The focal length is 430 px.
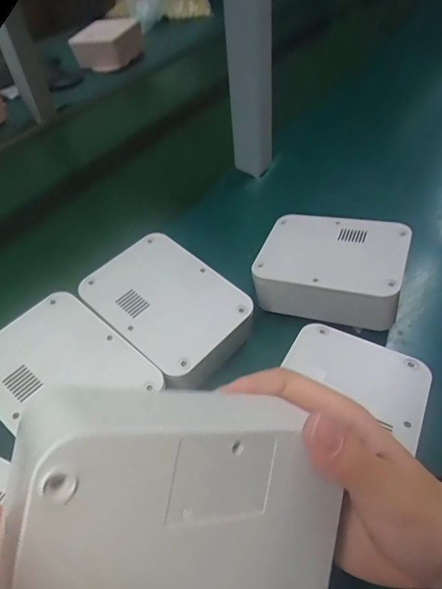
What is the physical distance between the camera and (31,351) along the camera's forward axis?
1.055ft

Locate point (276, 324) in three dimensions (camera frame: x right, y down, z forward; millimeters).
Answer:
(53, 28, 404)

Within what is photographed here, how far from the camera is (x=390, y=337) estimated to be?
386 millimetres

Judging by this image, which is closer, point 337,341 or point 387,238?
point 337,341

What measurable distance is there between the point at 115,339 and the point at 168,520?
20.5 centimetres

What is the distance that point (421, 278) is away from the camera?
42.9 centimetres

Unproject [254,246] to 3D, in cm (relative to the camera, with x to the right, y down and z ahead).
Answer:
(5.0, -7.1, 63.4)

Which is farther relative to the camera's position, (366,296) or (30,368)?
(366,296)

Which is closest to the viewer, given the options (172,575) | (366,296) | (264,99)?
(172,575)

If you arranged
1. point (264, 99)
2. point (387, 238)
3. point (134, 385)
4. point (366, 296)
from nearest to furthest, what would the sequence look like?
point (134, 385) < point (366, 296) < point (387, 238) < point (264, 99)

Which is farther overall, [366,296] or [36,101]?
[36,101]

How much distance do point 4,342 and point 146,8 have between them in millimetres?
1059

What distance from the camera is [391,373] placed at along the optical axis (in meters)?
0.309

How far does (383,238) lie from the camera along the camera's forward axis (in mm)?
386

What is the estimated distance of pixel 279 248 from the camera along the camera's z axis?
15.88 inches

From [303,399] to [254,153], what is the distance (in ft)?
1.365

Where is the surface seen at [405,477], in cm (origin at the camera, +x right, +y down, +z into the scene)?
(7.8, 7.7, 18.0)

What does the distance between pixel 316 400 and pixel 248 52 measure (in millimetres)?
414

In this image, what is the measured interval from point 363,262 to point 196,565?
0.281 meters

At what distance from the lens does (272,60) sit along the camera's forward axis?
19.45 inches

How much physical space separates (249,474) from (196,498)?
2.2 cm

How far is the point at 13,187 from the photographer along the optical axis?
748 mm

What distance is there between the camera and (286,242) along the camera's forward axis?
0.409 m
